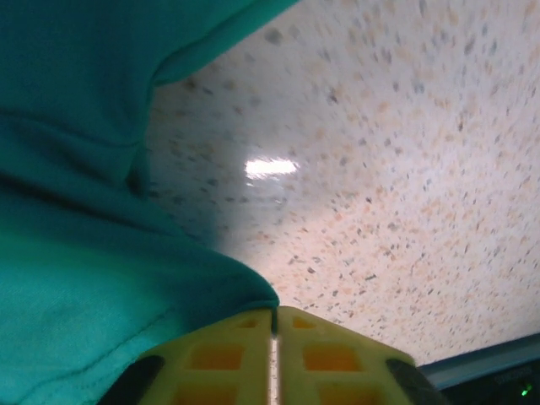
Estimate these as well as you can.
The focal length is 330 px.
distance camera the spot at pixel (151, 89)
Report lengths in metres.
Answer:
0.074 m.
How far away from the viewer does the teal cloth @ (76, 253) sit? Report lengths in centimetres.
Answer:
8.4 cm.
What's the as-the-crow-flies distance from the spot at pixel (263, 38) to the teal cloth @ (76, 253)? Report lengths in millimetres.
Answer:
72 mm.
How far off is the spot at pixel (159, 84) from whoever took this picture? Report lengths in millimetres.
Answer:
75 mm.
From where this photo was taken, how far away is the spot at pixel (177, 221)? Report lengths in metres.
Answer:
0.099 m.
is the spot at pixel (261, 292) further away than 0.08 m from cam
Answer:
Yes.
